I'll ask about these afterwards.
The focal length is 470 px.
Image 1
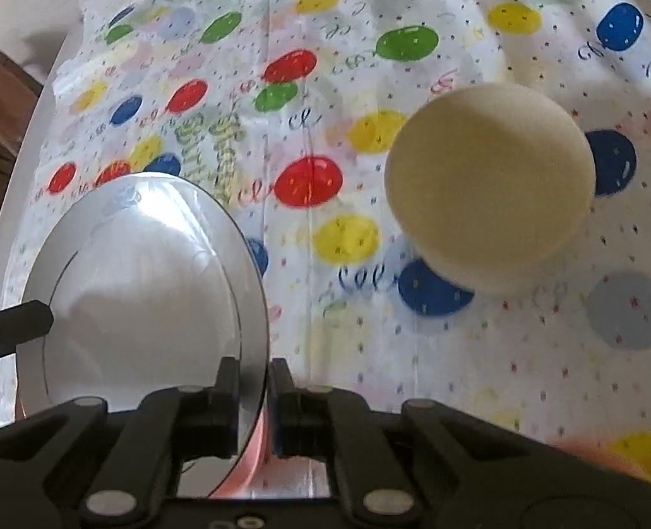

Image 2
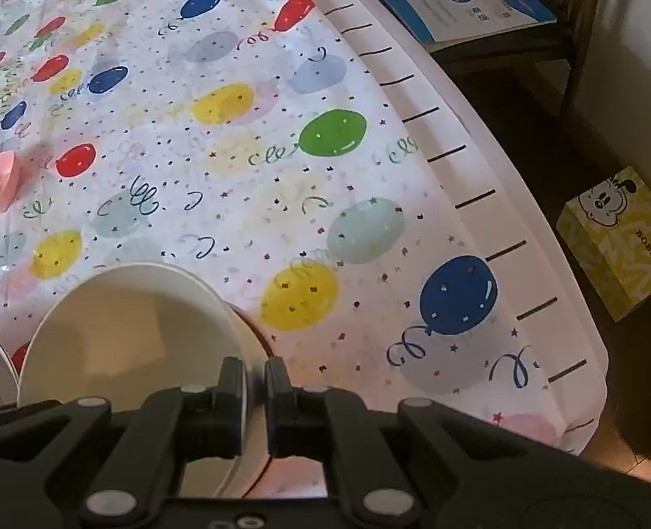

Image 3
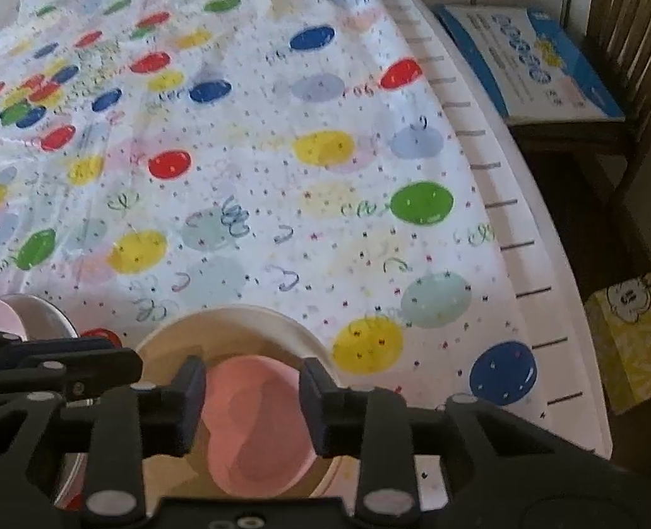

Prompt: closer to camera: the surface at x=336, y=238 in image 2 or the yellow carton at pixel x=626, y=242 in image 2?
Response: the surface at x=336, y=238 in image 2

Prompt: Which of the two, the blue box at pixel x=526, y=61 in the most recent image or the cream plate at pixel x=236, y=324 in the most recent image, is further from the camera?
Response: the blue box

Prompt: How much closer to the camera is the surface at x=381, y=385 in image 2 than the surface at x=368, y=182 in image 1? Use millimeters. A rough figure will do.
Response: 74 millimetres

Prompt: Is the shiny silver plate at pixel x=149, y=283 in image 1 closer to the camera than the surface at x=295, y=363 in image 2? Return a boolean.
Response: true

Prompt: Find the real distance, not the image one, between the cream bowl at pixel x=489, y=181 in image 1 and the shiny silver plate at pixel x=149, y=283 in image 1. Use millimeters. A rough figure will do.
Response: 200 millimetres

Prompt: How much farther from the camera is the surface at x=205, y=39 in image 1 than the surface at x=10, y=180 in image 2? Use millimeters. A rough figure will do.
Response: 107 millimetres

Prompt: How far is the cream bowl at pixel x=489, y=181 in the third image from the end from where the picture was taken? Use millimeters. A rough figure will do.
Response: 267 millimetres

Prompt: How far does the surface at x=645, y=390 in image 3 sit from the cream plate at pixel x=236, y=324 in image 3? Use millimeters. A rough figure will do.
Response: 983 millimetres

